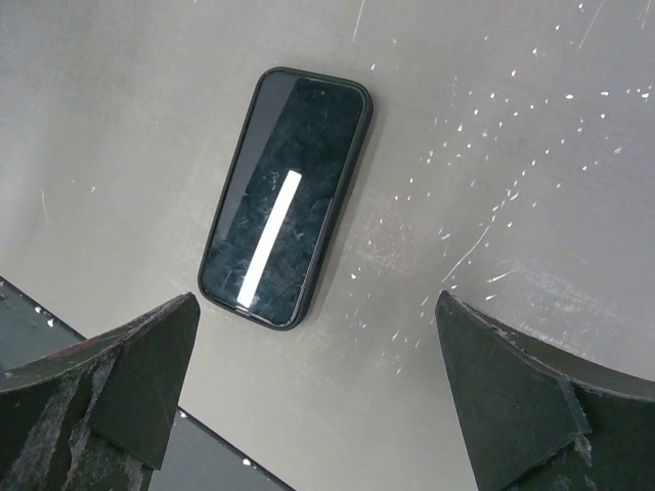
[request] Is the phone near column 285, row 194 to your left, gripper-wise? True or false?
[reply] True
